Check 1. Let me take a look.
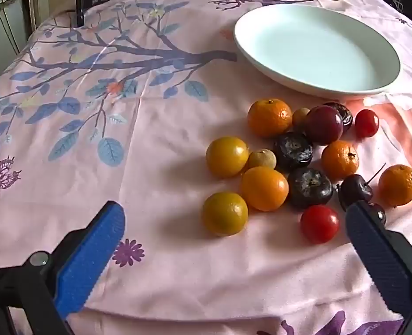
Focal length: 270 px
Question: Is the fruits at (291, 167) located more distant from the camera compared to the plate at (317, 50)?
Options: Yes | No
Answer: No

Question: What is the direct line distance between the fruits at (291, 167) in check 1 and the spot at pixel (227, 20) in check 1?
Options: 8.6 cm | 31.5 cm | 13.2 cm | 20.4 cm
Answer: 31.5 cm

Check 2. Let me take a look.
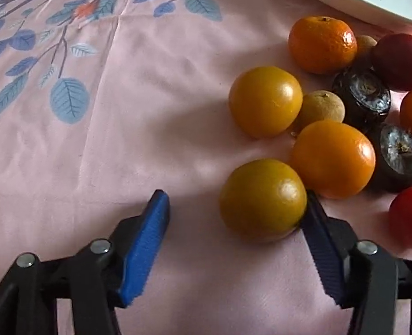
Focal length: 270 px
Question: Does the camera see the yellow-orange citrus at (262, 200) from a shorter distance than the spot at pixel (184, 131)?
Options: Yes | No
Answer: Yes

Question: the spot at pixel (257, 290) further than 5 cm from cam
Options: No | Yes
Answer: Yes

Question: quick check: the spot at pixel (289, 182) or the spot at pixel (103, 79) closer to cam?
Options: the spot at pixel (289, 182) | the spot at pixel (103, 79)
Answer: the spot at pixel (289, 182)

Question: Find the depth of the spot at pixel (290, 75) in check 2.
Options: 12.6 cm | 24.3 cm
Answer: 12.6 cm

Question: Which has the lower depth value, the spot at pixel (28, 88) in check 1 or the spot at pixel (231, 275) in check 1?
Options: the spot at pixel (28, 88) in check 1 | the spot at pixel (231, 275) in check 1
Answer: the spot at pixel (231, 275) in check 1

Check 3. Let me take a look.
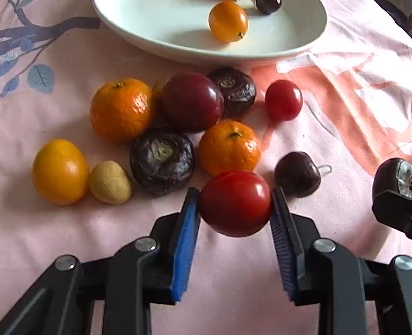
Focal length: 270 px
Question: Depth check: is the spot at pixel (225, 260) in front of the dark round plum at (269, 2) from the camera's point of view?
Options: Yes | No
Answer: Yes

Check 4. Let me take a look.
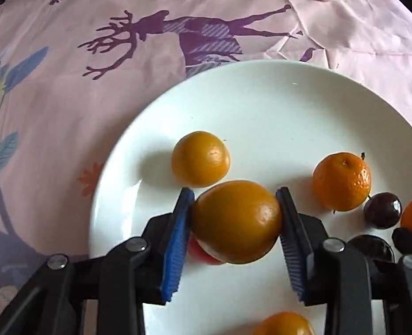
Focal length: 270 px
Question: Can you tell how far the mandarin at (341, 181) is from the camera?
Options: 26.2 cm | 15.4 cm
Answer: 15.4 cm

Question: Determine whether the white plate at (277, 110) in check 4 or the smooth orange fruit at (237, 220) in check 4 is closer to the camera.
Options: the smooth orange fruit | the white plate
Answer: the smooth orange fruit

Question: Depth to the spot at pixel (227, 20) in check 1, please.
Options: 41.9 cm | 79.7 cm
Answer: 41.9 cm

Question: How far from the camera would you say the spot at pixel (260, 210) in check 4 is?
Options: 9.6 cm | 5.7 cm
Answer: 9.6 cm

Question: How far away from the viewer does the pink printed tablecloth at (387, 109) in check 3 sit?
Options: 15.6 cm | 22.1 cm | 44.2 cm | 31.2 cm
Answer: 22.1 cm

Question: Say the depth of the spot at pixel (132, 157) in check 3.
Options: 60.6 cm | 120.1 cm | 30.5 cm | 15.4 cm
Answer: 15.4 cm

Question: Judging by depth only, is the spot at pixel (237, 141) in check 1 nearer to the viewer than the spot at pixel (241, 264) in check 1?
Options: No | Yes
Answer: No

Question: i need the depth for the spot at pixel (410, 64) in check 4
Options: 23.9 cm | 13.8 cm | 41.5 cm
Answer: 23.9 cm

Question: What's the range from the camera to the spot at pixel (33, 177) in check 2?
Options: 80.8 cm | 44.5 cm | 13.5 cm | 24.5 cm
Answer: 13.5 cm

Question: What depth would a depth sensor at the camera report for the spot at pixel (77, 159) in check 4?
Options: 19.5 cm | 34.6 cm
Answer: 19.5 cm

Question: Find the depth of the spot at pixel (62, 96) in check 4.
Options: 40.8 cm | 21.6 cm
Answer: 21.6 cm

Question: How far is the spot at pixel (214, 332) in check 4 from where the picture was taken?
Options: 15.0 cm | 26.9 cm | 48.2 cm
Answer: 15.0 cm

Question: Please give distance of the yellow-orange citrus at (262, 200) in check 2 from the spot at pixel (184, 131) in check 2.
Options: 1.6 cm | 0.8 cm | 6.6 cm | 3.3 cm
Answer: 6.6 cm

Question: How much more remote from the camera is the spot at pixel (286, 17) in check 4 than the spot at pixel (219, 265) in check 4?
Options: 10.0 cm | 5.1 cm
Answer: 10.0 cm

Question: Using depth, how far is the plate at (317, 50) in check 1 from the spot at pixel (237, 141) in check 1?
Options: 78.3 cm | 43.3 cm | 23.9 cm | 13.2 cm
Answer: 23.9 cm

